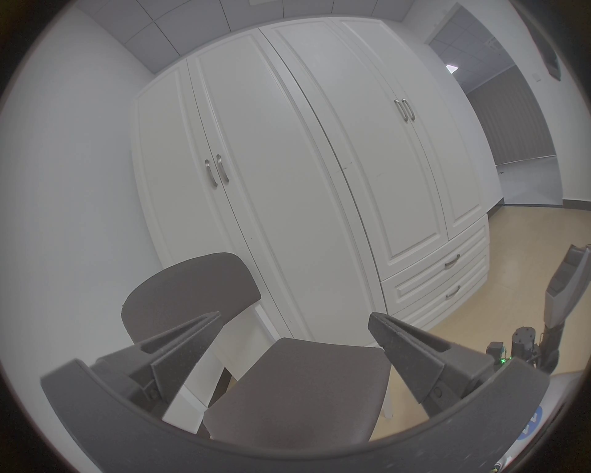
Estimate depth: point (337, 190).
519 mm
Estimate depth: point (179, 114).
471 mm
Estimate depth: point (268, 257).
544 mm
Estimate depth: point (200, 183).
510 mm
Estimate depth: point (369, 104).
477 mm
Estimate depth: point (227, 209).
523 mm
